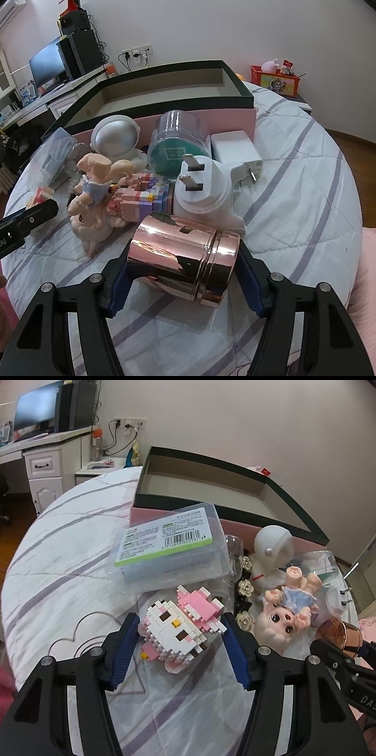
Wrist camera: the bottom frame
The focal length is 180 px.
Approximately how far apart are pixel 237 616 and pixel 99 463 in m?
1.243

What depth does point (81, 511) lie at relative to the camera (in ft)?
0.622

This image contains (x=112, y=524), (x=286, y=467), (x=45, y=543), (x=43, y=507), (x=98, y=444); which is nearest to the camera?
(x=45, y=543)

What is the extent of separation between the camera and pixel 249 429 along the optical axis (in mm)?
999

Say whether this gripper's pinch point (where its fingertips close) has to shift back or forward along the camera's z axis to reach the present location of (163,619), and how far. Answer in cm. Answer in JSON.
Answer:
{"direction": "back", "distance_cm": 2.4}

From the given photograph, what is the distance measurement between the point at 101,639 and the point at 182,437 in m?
1.403

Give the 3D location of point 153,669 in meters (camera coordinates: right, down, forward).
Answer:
(-0.022, 0.067, 0.103)

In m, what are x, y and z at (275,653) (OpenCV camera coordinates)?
(0.044, 0.042, 0.073)

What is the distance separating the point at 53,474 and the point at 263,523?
110.9 cm

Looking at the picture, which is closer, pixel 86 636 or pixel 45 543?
pixel 86 636

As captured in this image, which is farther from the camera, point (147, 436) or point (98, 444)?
point (147, 436)

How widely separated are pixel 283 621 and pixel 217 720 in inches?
3.50

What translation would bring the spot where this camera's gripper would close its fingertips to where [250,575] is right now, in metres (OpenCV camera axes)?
(0.066, -0.030, 0.032)

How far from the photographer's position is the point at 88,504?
0.667 ft

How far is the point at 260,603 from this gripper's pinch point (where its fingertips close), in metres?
0.089

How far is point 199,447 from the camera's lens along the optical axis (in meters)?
1.135

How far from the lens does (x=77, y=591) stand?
12.2 cm

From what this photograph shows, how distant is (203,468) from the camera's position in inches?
13.07

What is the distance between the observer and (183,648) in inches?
3.71

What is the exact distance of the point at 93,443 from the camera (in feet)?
2.996

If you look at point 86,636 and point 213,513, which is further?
point 213,513

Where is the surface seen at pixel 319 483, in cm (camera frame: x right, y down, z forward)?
(131.4, -83.8, 126.5)

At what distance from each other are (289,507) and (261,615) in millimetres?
266

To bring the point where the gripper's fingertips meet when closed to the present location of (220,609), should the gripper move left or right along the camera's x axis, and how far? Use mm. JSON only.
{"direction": "right", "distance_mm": 27}

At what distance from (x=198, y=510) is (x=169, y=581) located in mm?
61

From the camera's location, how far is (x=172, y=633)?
10.0cm

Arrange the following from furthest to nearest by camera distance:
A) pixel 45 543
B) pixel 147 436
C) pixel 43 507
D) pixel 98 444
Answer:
pixel 147 436 > pixel 98 444 > pixel 43 507 > pixel 45 543
